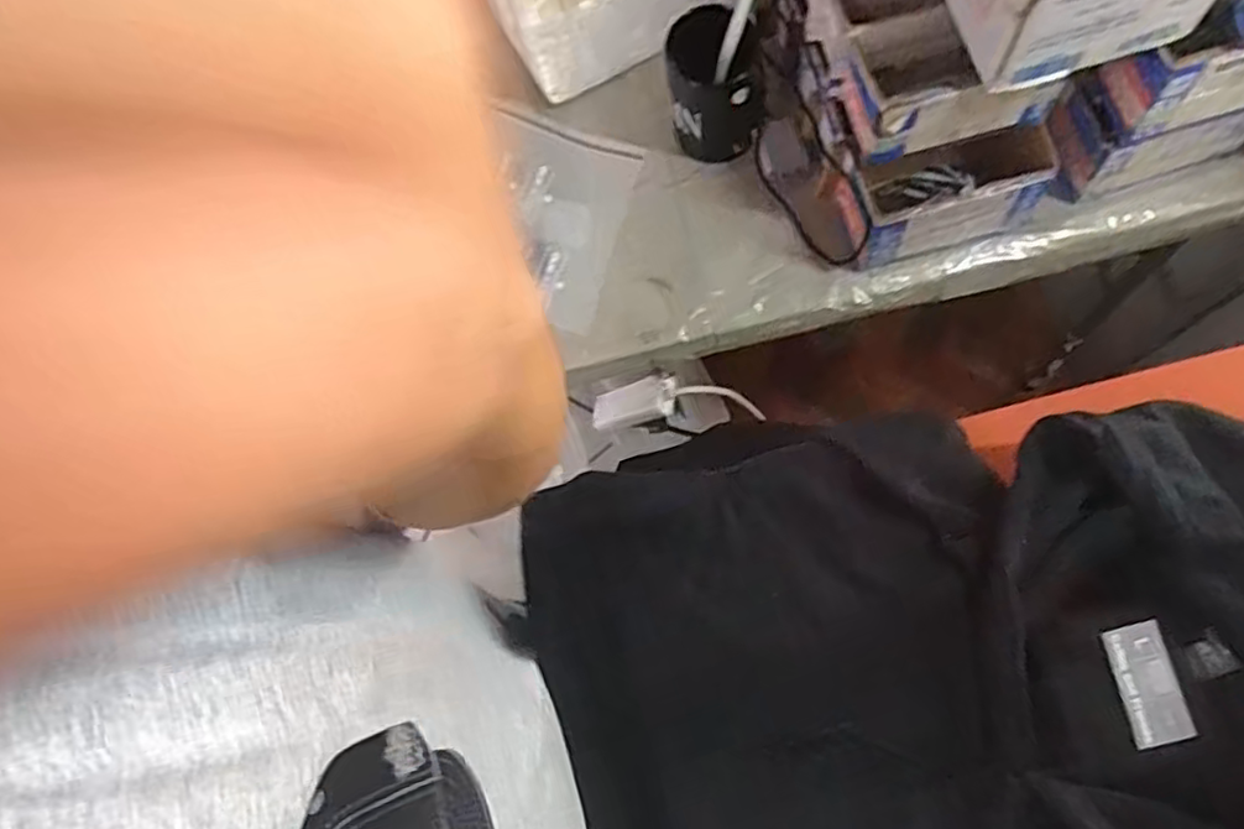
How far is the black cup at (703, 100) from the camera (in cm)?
66.3
